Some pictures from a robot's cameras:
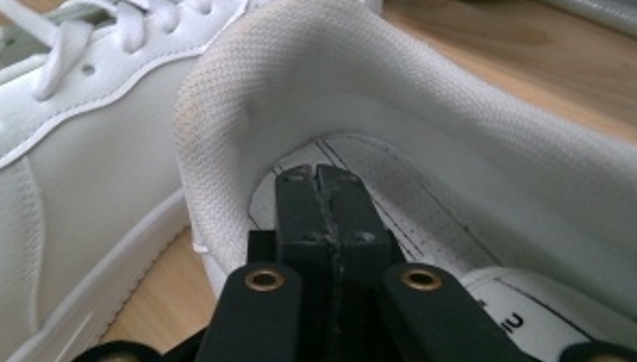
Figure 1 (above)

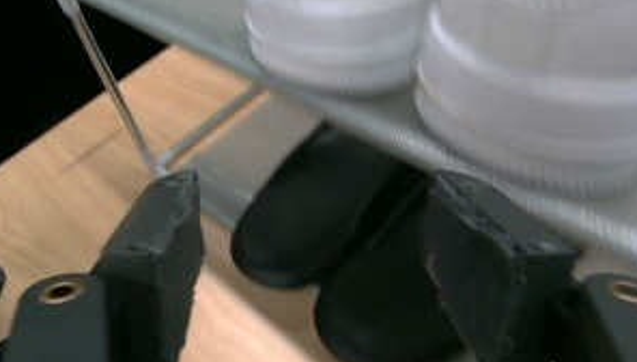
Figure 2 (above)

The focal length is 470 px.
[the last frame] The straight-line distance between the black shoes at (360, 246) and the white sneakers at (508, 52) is 22 cm.
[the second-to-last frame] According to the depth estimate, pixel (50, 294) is 15 cm from the camera.
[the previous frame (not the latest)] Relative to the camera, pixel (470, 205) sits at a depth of 14 cm.
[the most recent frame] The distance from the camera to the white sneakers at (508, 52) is 13 cm.
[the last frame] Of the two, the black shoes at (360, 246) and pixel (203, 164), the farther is pixel (203, 164).
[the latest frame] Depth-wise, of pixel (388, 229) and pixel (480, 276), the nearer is pixel (480, 276).
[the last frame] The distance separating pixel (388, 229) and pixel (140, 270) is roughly 28 cm.
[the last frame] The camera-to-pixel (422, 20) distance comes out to 17 cm.
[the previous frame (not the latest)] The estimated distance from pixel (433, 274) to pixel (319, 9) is 6 cm.
